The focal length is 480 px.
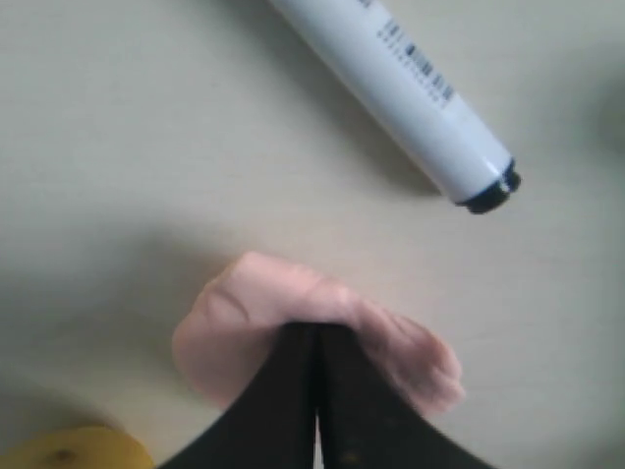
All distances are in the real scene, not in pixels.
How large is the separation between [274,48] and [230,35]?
0.010 metres

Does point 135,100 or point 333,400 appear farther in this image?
point 135,100

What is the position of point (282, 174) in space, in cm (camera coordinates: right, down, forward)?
(-0.7, -1.5, 12.0)

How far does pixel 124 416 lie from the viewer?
0.155m

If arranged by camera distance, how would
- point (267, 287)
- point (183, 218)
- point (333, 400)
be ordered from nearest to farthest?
1. point (333, 400)
2. point (267, 287)
3. point (183, 218)

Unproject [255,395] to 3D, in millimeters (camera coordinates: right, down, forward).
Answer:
(-9, 26, 81)

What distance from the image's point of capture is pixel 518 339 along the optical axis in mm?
134

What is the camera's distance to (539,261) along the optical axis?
12.5 cm

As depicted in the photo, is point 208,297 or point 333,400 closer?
point 333,400

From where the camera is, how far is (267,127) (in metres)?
0.116

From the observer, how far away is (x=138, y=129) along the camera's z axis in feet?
0.389

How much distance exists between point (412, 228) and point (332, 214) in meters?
0.021

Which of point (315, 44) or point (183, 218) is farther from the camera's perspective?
point (183, 218)

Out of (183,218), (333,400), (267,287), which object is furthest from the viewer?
(183,218)

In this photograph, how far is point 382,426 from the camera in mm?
73

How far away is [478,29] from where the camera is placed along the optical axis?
4.11 inches

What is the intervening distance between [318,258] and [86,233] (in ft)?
0.206

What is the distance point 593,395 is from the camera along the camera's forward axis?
139 millimetres

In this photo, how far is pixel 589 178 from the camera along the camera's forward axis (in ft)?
0.379

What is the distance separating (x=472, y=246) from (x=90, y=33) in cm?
10.5

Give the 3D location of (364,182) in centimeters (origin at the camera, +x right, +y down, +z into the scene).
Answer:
(1.3, -1.3, 12.0)

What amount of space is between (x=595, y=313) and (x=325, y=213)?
0.247ft
